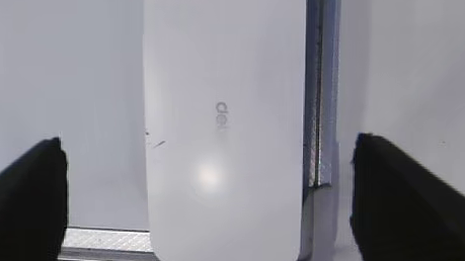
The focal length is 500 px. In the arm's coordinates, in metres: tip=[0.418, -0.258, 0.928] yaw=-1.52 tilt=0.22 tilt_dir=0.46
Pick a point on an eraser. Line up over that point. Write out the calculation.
Eraser: at (225, 114)
Going straight down, the gripper lands at: (219, 95)
Gap right in the picture ≈ 0.003 m
Gap up in the picture ≈ -0.007 m
Picture right, in the arm's axes = (cos(yaw), sin(yaw)) = (cos(-1.52), sin(-1.52)) = (0.051, -0.999)
Picture up, in the arm's axes = (-sin(yaw), cos(yaw)) = (0.999, 0.051)
Move = gap right × picture right + gap up × picture up = 0.003 × (0.051, -0.999) + (-0.007) × (0.999, 0.051) = (-0.007, -0.003) m
New position = tip + move = (0.418, -0.258) + (-0.007, -0.003) = (0.411, -0.261) m
Distance to move = √((-0.007)² + (-0.003)²) = 0.008 m
Lined up before moving (within 0.02 m)? 0.008 < 0.02, so yes
